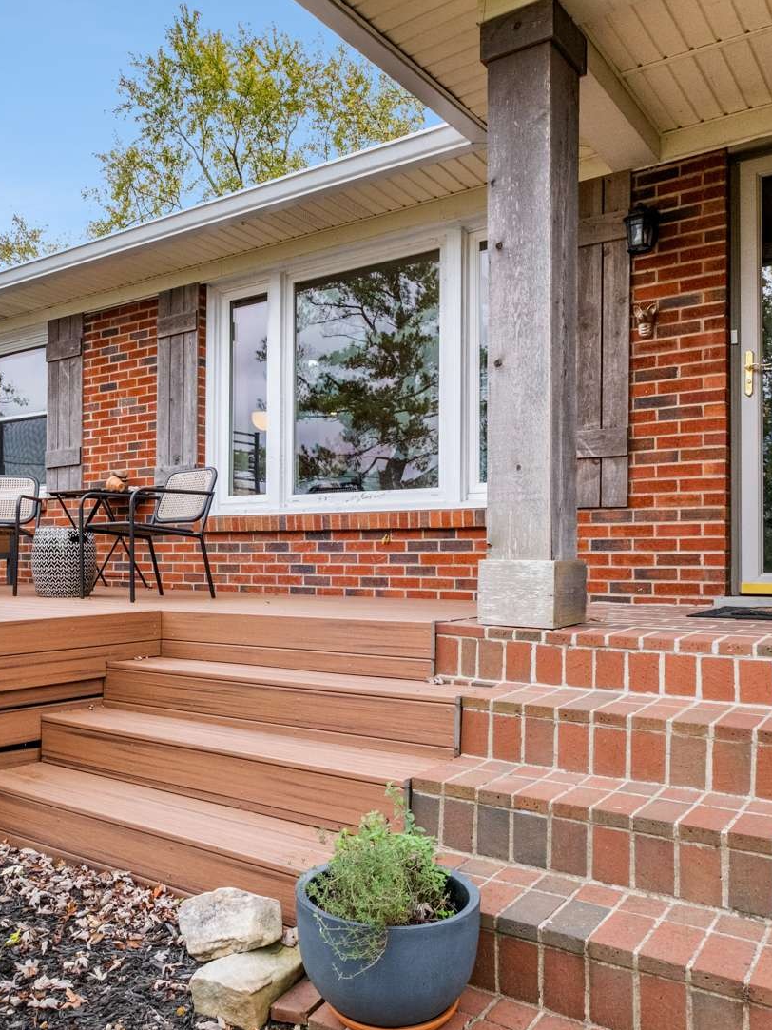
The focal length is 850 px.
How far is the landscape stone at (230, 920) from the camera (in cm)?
192.6
